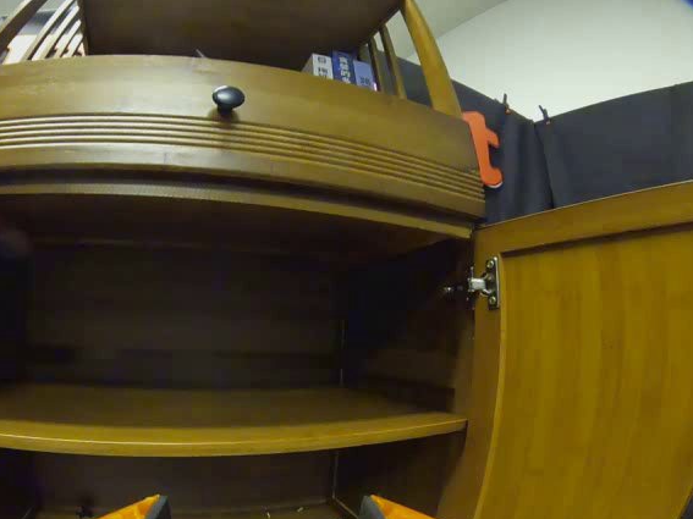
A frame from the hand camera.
Can you tell how far the spot at pixel (127, 134) is from the camera in inches? Round it. Format: JSON
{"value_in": 9}

What's the 3D distance the spot at pixel (127, 134) to the spot at pixel (142, 153) in inches? Round it. Format: JSON
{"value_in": 1}

The interior shelf seen at (185, 418) and the spot at pixel (573, 246): distance in inches? Round it. Format: JSON
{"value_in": 15}

depth from camera for the interior shelf seen at (185, 418)
Measure in inches. Round it. Format: JSON
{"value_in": 12}

How far does the camera sit from the shoe cabinet seen at (197, 161) in inches? Round it. Format: JSON
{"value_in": 10}

Next: the spot at pixel (383, 314) or the spot at pixel (573, 246), which is closer to the camera? Format: JSON
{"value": "spot at pixel (573, 246)"}

